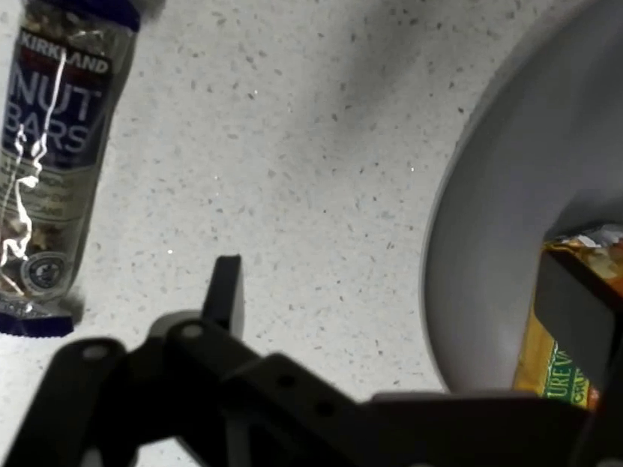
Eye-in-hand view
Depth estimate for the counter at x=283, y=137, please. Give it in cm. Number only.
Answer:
22.2
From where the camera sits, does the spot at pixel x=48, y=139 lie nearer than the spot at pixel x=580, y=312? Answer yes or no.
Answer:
no
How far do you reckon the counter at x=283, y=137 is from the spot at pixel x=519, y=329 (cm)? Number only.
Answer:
14.7
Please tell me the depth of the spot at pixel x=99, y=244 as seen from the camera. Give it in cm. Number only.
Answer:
23.5
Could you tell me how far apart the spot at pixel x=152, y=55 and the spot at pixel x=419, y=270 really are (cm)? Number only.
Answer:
13.7
